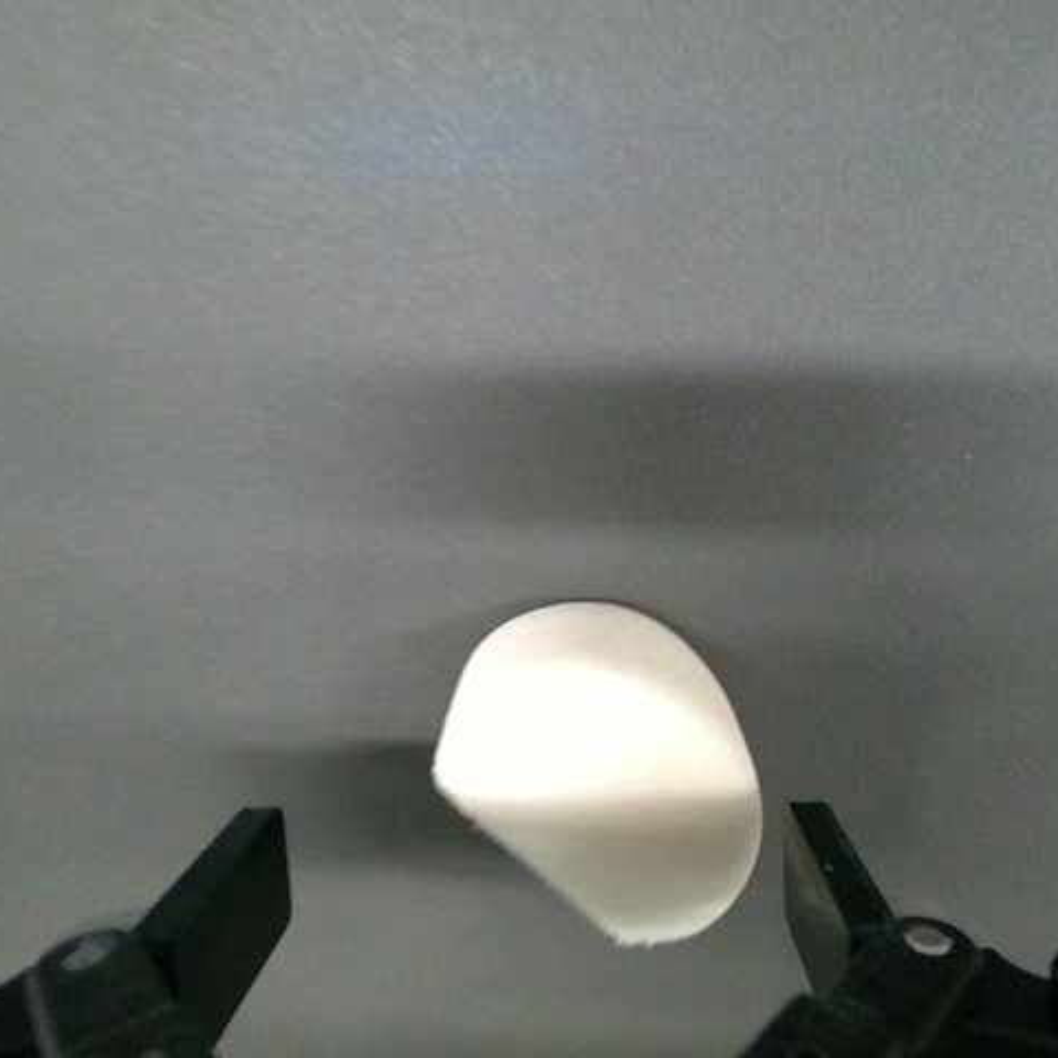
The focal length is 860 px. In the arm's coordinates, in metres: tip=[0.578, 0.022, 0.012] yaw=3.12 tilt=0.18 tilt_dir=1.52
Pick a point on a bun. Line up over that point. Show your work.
Bun: at (600, 768)
Going straight down, the gripper lands at: (539, 861)
Gap right in the image ≈ 0.013 m
Gap up in the image ≈ 0.023 m
Image right, in the arm's axes = (cos(yaw), sin(yaw)) = (cos(3.12), sin(3.12)) = (-1.000, 0.022)
Image up, in the arm's axes = (-sin(yaw), cos(yaw)) = (-0.022, -1.000)
Move = gap right × image right + gap up × image up = 0.013 × (-1.000, 0.022) + 0.023 × (-0.022, -1.000) = (-0.014, -0.023) m
New position = tip + move = (0.578, 0.022) + (-0.014, -0.023) = (0.564, -0.001) m
Length of the move = √((-0.014)² + (-0.023)²) = 0.027 m
Lined up already (within 0.02 m)? 0.027 ≥ 0.02, so no
